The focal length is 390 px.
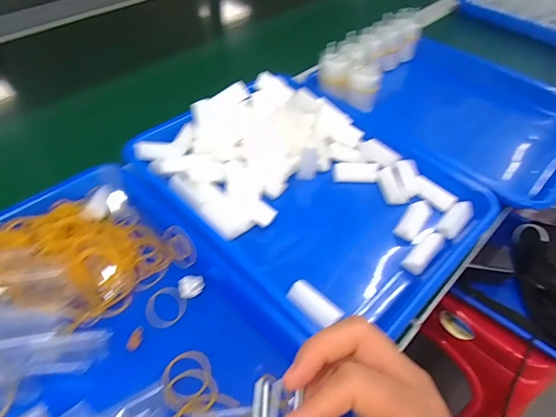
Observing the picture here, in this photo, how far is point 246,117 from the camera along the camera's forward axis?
0.46m

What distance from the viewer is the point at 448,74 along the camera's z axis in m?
0.60

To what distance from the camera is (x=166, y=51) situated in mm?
2445

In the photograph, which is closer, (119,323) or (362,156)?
(119,323)

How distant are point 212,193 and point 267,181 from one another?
0.06 m

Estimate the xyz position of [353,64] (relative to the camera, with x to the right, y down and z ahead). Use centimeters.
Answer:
(9.5, -18.1, 48.8)

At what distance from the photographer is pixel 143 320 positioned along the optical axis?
315mm

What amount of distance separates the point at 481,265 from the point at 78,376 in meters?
0.60

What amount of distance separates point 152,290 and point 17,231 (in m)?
0.13

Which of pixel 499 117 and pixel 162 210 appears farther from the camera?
pixel 499 117

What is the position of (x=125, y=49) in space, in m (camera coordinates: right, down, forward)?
(-0.967, -1.011, 2.453)

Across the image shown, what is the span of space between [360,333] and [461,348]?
0.56 metres

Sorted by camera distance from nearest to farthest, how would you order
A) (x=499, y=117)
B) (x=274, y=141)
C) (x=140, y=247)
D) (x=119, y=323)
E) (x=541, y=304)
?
(x=119, y=323)
(x=140, y=247)
(x=274, y=141)
(x=499, y=117)
(x=541, y=304)

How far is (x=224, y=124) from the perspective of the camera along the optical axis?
1.468ft

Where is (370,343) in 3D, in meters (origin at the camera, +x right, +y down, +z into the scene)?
(0.048, 0.070, 0.201)

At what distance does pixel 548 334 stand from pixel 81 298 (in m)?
0.67

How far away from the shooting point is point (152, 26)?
7.601ft

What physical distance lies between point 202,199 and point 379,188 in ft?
0.62

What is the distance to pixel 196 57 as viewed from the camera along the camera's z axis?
2.34 meters

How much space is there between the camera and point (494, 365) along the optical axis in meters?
0.63

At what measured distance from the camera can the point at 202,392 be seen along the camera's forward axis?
0.28 metres

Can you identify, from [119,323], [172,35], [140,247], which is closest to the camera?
[119,323]

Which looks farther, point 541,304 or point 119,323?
point 541,304
